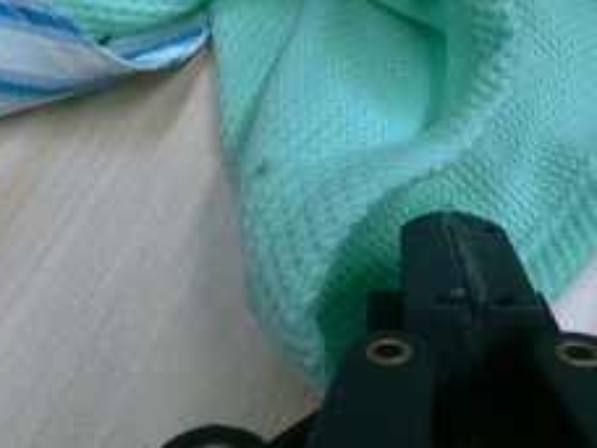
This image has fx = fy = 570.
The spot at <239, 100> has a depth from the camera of 11.2 cm.
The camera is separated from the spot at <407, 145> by 9.9 cm.
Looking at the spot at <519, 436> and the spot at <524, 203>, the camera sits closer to the spot at <519, 436>.
